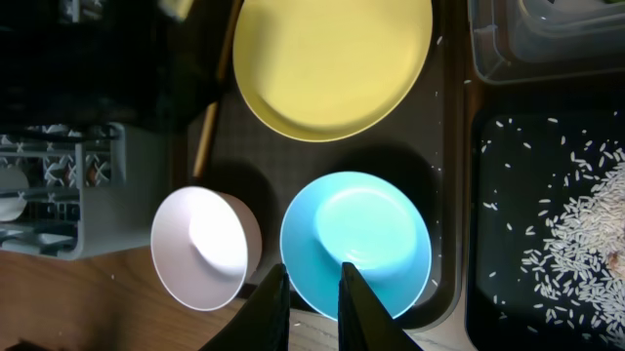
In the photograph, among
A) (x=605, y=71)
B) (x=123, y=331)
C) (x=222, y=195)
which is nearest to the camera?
(x=605, y=71)

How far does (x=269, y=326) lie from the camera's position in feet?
0.231

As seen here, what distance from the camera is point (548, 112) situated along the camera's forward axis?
0.232m

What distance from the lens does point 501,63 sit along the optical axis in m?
0.243

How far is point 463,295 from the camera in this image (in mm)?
255

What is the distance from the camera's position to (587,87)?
8.77 inches

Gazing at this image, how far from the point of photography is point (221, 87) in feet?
1.129

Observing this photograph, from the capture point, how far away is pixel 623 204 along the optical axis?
0.213 m

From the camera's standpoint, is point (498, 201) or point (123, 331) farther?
point (123, 331)

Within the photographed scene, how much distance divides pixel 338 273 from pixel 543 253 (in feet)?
0.535

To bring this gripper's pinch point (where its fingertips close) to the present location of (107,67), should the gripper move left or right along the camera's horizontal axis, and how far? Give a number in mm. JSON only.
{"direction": "left", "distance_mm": 131}

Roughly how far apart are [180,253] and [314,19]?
0.281m

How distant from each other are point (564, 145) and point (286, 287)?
0.241 m

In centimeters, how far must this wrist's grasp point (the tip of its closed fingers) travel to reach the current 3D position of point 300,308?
24.0

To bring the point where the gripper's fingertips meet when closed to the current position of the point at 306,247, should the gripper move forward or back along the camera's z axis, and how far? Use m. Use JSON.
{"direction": "forward", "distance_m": 0.194}

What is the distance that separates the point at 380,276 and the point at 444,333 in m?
0.069

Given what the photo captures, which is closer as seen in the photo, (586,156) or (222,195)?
(586,156)

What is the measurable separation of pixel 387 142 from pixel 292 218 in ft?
0.348

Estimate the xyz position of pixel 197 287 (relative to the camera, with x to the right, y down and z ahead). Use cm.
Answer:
(-11.8, 11.9, 33.2)

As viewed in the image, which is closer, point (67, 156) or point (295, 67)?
point (295, 67)

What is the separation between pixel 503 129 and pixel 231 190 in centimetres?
25.9

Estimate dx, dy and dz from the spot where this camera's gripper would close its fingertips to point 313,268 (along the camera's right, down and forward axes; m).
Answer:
(0.004, 0.050, 0.191)

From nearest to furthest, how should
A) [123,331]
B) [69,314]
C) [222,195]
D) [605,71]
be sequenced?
1. [605,71]
2. [222,195]
3. [123,331]
4. [69,314]

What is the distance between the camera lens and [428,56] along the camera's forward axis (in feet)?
0.864

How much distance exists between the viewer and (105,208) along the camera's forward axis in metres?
0.309

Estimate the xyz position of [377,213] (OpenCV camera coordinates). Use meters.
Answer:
(0.060, 0.034, 0.279)

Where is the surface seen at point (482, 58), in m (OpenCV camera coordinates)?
(0.136, -0.092, 0.248)
